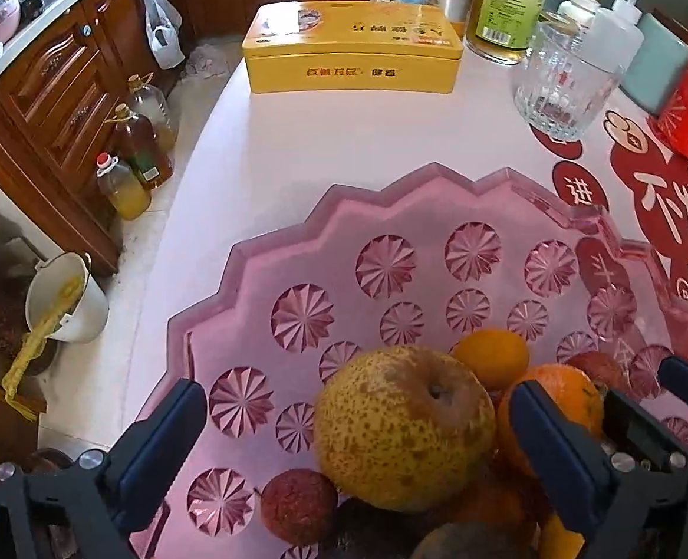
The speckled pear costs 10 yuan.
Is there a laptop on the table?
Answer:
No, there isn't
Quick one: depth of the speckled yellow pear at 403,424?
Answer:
Its depth is about 108 millimeters.
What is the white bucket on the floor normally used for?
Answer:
Carrying water or cleaning
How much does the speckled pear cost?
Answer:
10 yuan
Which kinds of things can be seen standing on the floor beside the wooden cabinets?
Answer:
There are several bottles of liquid and a white bucket with a yellow cloth-like item in it.
